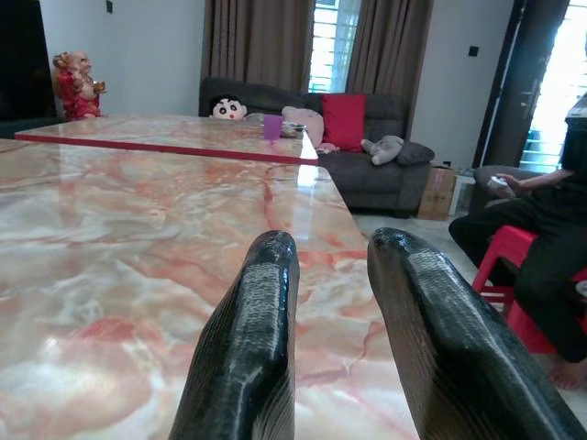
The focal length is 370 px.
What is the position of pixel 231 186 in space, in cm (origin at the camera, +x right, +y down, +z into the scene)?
(-11.8, -5.6, 70.7)

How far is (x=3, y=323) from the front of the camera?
0.929 feet

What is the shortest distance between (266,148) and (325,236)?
694 millimetres

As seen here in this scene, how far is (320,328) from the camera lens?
1.028 ft

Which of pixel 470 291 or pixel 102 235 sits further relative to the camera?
pixel 102 235

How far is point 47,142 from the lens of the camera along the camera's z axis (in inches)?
36.70

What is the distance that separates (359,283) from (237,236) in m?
0.17

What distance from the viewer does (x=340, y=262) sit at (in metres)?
0.44

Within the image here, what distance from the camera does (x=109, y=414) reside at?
216 mm

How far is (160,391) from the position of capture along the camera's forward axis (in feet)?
0.77

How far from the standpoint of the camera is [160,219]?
51.2 cm

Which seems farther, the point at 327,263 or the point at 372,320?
the point at 327,263

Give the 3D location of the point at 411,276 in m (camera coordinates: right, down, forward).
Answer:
(0.023, 0.012, 0.071)

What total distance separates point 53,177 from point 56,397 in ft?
1.81

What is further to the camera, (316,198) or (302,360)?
(316,198)

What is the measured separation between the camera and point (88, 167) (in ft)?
2.46

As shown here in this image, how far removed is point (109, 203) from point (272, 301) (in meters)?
0.57
